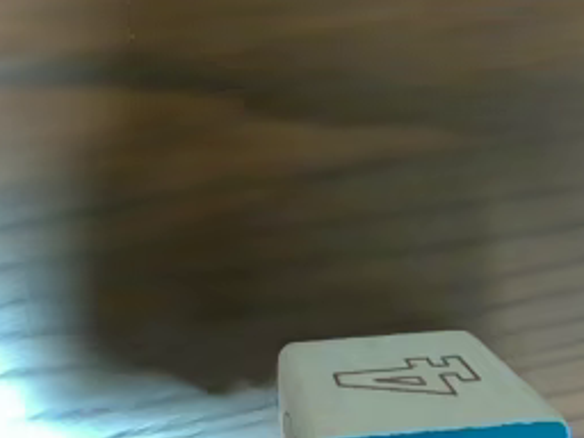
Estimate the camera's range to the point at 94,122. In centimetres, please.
9.9
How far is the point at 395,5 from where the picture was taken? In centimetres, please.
10.3
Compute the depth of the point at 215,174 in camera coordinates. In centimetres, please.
10.3
